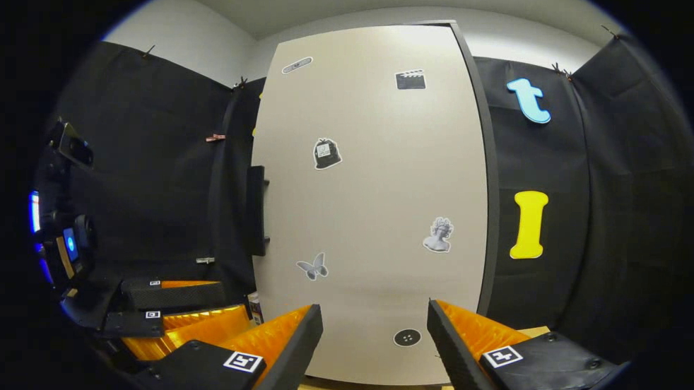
Q1. What's the distance from my viewpoint to the spot at pixel (250, 71), in inches? Number only.
A1. 52.0

Q2. Based on this photo, what's the distance between the spot at pixel (218, 203) and the spot at pixel (497, 70), in inches? Number only.
A2. 58.5

Q3. Which one is closer up, the spot at pixel (218, 203) or the spot at pixel (510, 85)?
A3. spot at pixel (510, 85)

Q4. checking depth order, the spot at pixel (497, 70) or the spot at pixel (475, 218) nearer the camera?
A4. spot at pixel (475, 218)

Q5. I'm trying to tell which is farther from the camera, the spot at pixel (487, 173) or the spot at pixel (382, 300).
A5. spot at pixel (382, 300)

